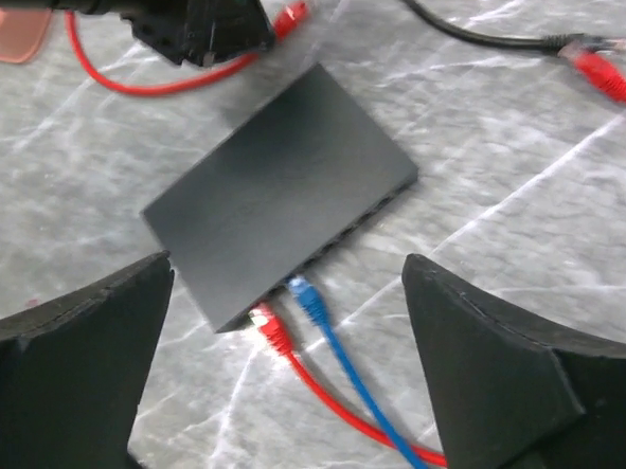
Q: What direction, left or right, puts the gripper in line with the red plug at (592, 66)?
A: right
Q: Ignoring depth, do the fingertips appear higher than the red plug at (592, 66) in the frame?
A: no
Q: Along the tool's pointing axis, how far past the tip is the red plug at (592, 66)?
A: approximately 0.14 m
